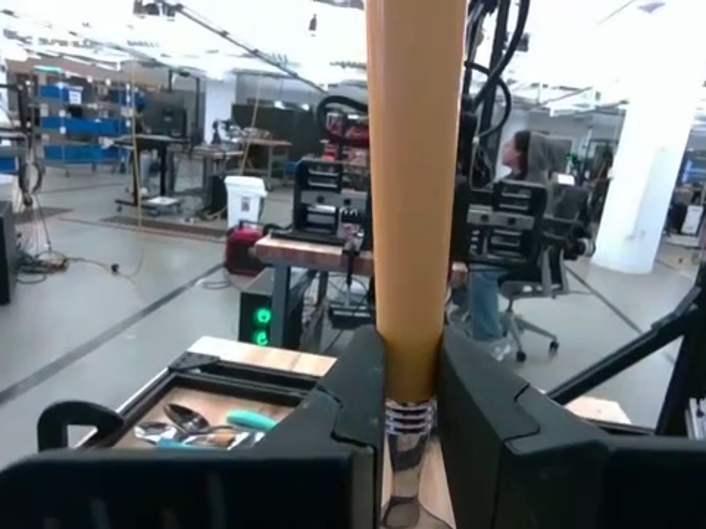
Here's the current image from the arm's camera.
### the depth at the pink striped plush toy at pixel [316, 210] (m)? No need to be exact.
Not found

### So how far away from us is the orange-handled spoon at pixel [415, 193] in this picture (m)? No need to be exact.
~0.1 meters

